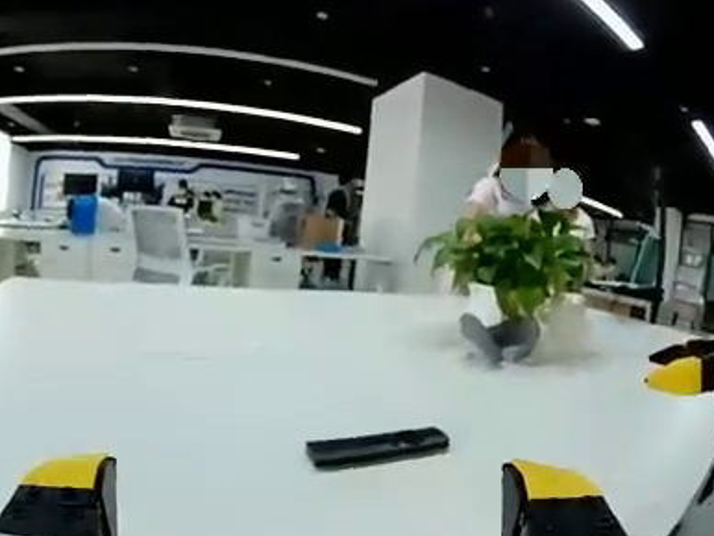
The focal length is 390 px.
Find the depth of the black remote control @ (378, 446). A rough figure will do. Use a full sentence.
=> The range from the camera to the black remote control @ (378, 446) is 1 foot.
what is distance of the spot at (69, 167) to the camera
A rough figure will do. Use a full sentence.
=> The camera is separated from the spot at (69, 167) by 13 feet.
The potted plant @ (517, 263) or the white table @ (145, 368): which one is nearer the camera? Use a full sentence.
=> Measured from the camera, the closer of the potted plant @ (517, 263) and the white table @ (145, 368) is the white table.
Guess how far the spot at (93, 185) is from the lens. A rough figure will do. Use a full sentence.
=> The range from the camera to the spot at (93, 185) is 14 feet.
Checking: how far is the spot at (176, 150) from my camera right now? A rough figure will do. Use a full sentence.
=> From the viewpoint of this photo, the spot at (176, 150) is 15 feet away.
